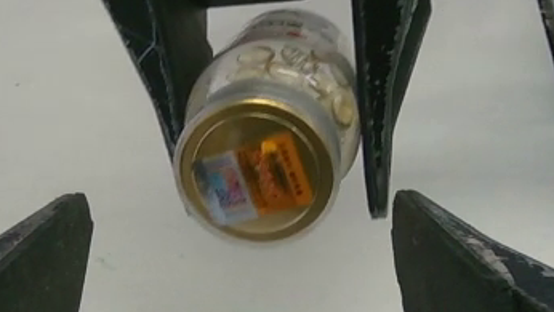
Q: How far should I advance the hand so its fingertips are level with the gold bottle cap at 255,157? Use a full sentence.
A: Moving straight along its axis, the tool tip reaches the level of the gold bottle cap at 255,157 after 0.006 meters.
